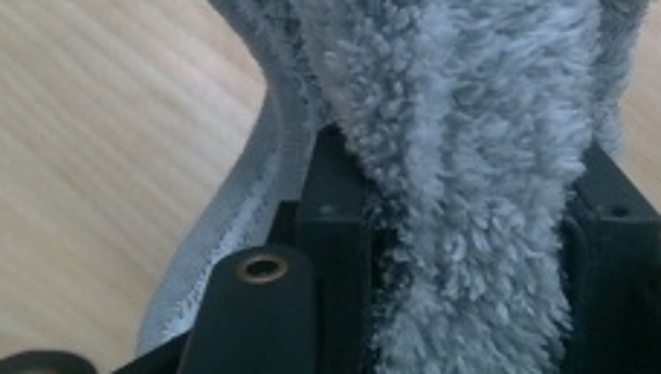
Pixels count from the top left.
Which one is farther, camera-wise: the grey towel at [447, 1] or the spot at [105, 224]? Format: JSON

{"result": "spot at [105, 224]"}

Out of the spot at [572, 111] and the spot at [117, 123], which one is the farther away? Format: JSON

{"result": "spot at [117, 123]"}

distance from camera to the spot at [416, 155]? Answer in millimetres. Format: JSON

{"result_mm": 79}

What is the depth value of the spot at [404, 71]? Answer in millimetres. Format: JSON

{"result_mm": 77}

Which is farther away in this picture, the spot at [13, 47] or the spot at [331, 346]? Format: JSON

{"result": "spot at [13, 47]"}

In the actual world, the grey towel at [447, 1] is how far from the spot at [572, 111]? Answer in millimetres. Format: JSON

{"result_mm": 22}

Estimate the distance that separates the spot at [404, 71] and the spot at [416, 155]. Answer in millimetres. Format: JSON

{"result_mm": 11}

